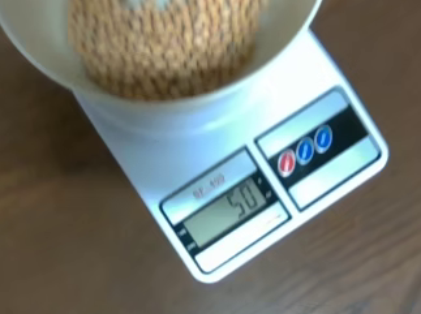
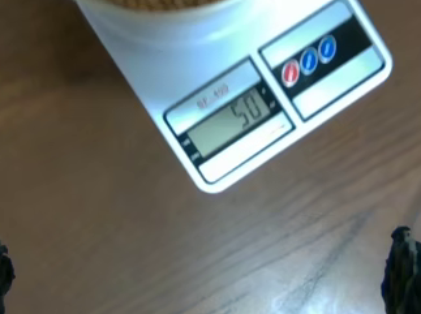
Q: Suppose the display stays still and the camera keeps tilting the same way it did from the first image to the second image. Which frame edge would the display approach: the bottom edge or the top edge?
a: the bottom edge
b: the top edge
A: b
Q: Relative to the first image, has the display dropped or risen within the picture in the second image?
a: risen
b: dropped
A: a
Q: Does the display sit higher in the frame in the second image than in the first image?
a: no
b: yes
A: b
